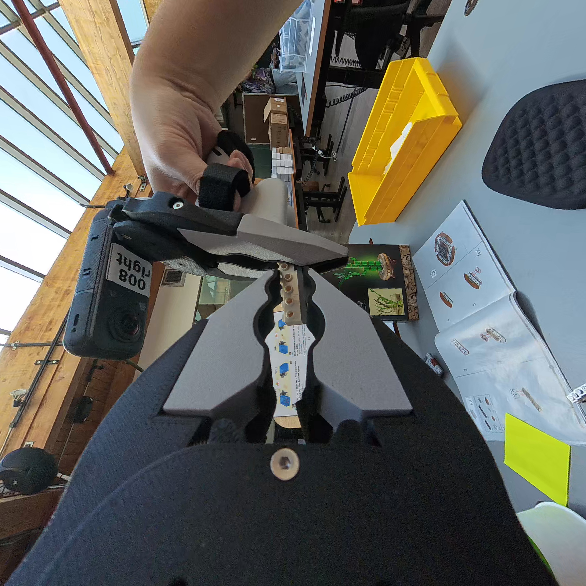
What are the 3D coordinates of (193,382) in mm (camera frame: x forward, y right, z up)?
(71, -29, -26)

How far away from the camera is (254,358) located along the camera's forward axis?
79 mm

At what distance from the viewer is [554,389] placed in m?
0.312

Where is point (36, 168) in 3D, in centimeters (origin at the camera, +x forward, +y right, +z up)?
(364.5, -380.3, 184.9)

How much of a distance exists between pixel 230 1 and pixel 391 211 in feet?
1.861

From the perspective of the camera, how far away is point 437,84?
473 millimetres

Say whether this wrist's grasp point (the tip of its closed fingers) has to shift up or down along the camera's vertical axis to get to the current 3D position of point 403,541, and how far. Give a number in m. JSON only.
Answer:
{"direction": "down", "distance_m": 0.055}

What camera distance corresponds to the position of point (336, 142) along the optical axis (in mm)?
3848

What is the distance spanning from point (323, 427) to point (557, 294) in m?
0.348

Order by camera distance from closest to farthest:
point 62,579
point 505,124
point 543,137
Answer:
point 62,579 → point 543,137 → point 505,124

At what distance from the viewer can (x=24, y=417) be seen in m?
2.447

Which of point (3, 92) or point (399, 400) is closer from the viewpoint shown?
point (399, 400)

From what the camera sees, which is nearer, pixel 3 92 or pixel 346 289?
pixel 346 289

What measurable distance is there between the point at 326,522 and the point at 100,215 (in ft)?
0.744

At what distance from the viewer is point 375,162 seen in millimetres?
727

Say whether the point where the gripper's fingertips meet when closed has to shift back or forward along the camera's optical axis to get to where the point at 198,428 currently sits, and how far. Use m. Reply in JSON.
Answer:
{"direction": "back", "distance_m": 0.092}

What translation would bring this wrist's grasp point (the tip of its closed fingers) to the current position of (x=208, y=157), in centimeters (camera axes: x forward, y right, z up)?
(4.2, -6.6, 9.3)

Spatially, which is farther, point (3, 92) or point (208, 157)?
point (3, 92)

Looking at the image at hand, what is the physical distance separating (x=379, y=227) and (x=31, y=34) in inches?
200.03

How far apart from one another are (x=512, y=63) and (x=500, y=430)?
0.558m

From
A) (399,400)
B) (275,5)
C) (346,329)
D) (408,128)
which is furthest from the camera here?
(408,128)

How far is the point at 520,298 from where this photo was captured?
0.354 metres

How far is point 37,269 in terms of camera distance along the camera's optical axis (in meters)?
3.435

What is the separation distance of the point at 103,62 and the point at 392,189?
4.751 m

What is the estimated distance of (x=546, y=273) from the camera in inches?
12.73

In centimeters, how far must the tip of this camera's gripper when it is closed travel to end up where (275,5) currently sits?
19.4

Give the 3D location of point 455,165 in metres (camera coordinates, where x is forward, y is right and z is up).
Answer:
(0.475, 0.315, 0.246)
